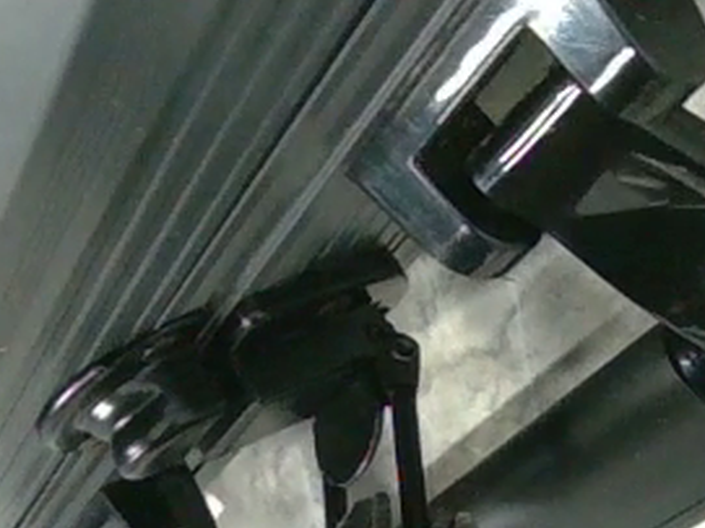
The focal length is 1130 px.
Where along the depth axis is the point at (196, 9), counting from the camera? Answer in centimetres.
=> 8.5 centimeters.
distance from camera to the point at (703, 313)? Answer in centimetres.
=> 12.0 centimeters.
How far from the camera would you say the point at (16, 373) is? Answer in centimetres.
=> 12.3 centimeters.
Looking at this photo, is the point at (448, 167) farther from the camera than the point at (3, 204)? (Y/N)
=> Y.
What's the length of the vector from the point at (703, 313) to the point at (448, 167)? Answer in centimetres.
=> 3.2 centimeters.
